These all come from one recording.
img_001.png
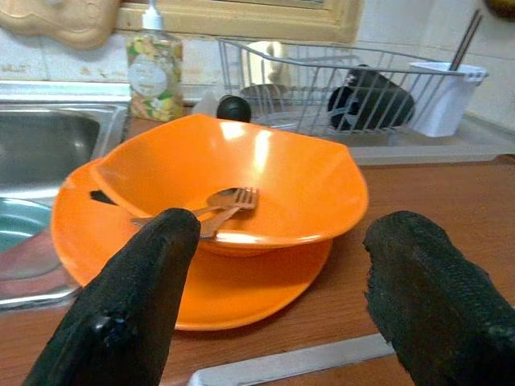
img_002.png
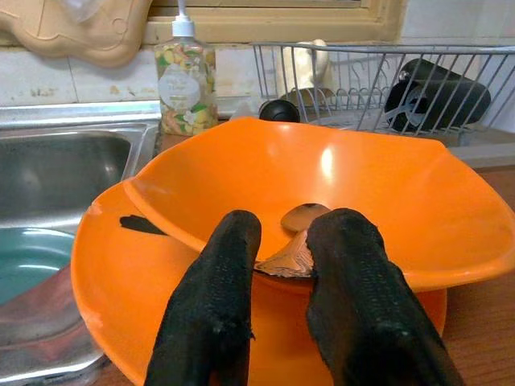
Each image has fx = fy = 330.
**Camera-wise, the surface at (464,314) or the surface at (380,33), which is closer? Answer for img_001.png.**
The surface at (464,314) is in front.

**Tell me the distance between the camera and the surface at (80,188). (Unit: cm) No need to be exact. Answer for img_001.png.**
About 28 cm.

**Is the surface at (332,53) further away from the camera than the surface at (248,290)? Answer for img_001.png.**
Yep.

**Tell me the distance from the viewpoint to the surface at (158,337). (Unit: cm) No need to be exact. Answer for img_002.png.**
Its depth is about 6 cm.

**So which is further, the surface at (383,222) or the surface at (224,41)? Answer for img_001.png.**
I think the surface at (224,41).

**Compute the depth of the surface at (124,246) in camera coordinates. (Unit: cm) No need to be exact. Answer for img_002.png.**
Somewhere near 20 cm.

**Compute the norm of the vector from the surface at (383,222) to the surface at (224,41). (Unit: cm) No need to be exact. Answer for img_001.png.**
Roughly 52 cm in a straight line.

